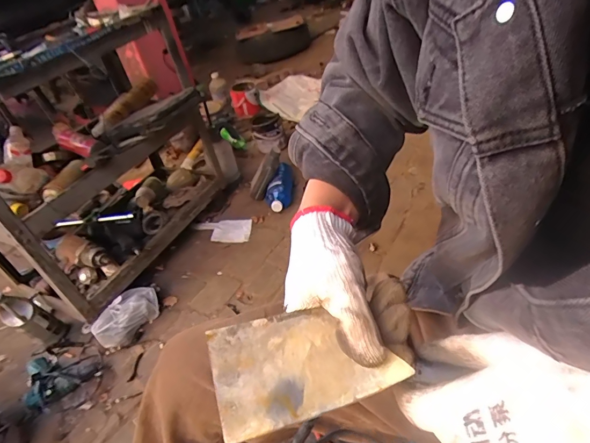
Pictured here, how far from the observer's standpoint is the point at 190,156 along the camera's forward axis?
68.74 inches

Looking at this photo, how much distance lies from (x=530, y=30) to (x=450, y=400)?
0.19m

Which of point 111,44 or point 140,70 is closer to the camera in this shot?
point 111,44

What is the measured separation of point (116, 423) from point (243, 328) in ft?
2.76

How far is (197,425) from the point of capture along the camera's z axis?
0.46 metres

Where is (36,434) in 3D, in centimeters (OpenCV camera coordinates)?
(-61.3, 50.3, 91.9)

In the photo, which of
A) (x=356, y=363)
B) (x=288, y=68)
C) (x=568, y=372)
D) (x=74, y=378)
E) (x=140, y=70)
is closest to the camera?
(x=568, y=372)

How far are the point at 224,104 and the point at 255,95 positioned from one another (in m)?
0.18

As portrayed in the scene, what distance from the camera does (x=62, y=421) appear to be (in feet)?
3.06

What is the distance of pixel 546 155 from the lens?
0.20m

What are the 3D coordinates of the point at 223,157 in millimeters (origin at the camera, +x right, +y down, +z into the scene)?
(-281, -251, 1518)

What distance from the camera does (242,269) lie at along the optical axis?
123.8cm

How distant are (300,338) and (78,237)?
1081mm

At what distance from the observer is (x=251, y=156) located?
190.9 centimetres

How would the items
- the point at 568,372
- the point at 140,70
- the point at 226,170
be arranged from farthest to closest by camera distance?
1. the point at 140,70
2. the point at 226,170
3. the point at 568,372

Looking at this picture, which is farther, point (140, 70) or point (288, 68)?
point (288, 68)

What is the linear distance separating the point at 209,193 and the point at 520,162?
1.27 m

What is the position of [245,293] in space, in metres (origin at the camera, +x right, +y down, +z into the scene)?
(-0.148, 0.215, 1.166)

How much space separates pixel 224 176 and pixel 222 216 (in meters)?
0.16

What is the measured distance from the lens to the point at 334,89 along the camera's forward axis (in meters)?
0.42

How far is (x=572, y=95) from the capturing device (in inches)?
7.33

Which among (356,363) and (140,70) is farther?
(140,70)

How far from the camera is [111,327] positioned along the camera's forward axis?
3.373 ft
